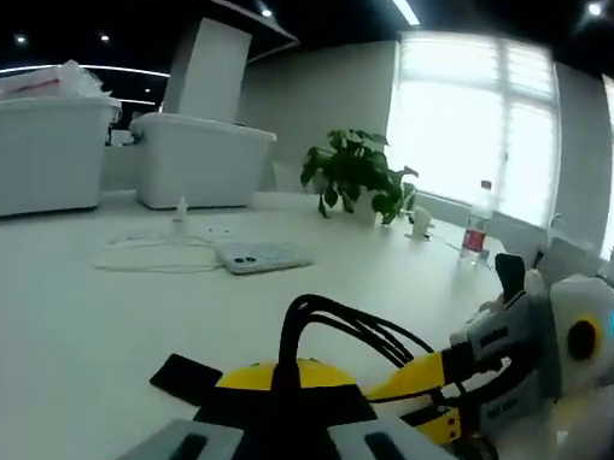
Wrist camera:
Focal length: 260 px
Q: Work out how far pixel (413, 136) is from the camera's viewpoint.
(a) 428.5 cm
(b) 232.1 cm
(c) 125.7 cm
(d) 791.2 cm
A: b
Q: Tell me if pixel (382, 87) is farther away than pixel (414, 387).
(a) No
(b) Yes
A: b
Q: i need the depth for pixel (168, 283)
(a) 55.1 cm
(b) 25.9 cm
A: b
Q: nearer the camera? pixel (357, 301) or pixel (454, 204)
(a) pixel (357, 301)
(b) pixel (454, 204)
A: a
Q: distance camera pixel (255, 200)
(a) 354.3 cm
(b) 48.8 cm
(c) 94.6 cm
(d) 183.0 cm
A: c
Q: What is the true 3D distance from pixel (414, 387) to pixel (357, 301)?
(a) 8.9 cm
(b) 20.0 cm
(c) 13.3 cm
(d) 30.0 cm
A: b
Q: Between pixel (413, 136) and pixel (382, 87), how far is it?
(a) 204.9 cm
(b) 68.4 cm
(c) 118.4 cm
A: b
